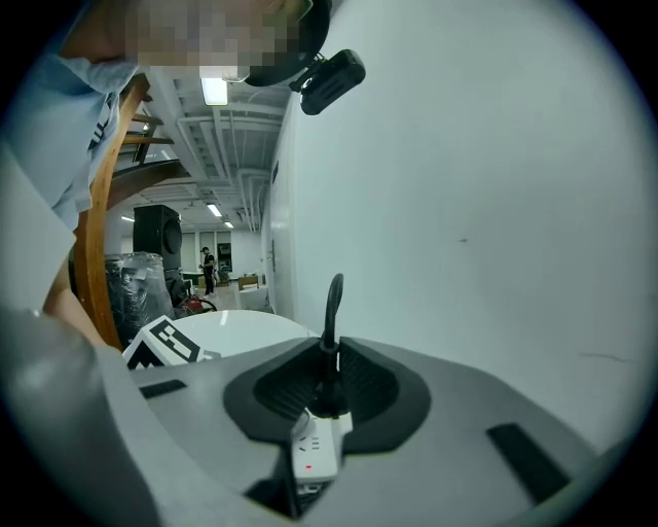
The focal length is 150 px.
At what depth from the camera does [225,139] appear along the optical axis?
1.01 metres

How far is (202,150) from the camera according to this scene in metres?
1.03

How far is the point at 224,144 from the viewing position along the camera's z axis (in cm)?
106.1
